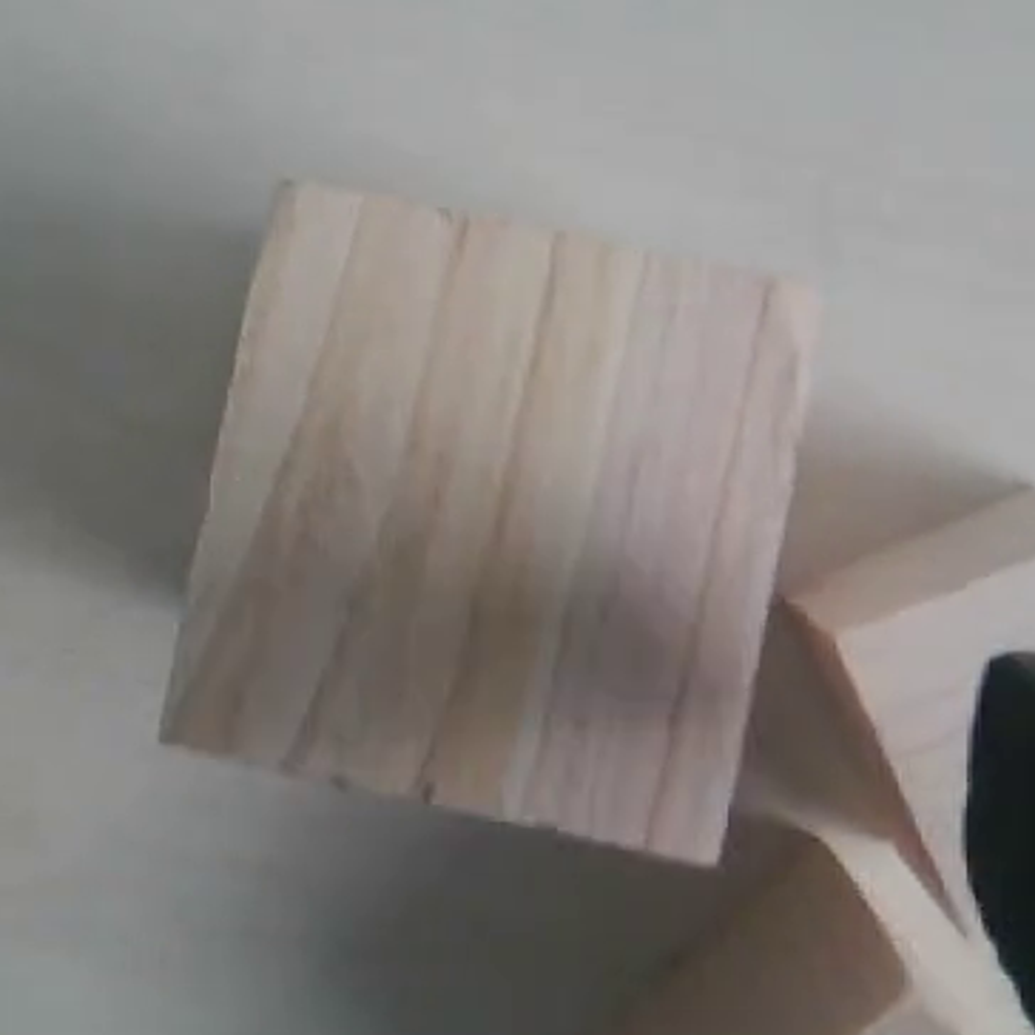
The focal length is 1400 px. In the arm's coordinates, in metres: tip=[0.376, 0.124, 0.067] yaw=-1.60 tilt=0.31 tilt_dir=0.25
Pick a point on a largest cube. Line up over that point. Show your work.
Largest cube: at (490, 538)
Spot straight below the gripper: (469, 706)
Gap right in the image ≈ 0.002 m
Gap up in the image ≈ 0.017 m
Image right, in the arm's axes = (cos(yaw), sin(yaw)) = (cos(-1.60), sin(-1.60)) = (-0.029, -1.000)
Image up, in the arm's axes = (-sin(yaw), cos(yaw)) = (1.000, -0.029)
Move = gap right × image right + gap up × image up = 0.002 × (-0.029, -1.000) + 0.017 × (1.000, -0.029) = (0.017, -0.002) m
New position = tip + move = (0.376, 0.124) + (0.017, -0.002) = (0.393, 0.122) m
Length of the move = √(0.017² + (-0.002)²) = 0.017 m
Lined up before the move (within 0.02 m)? 0.017 < 0.02, so yes
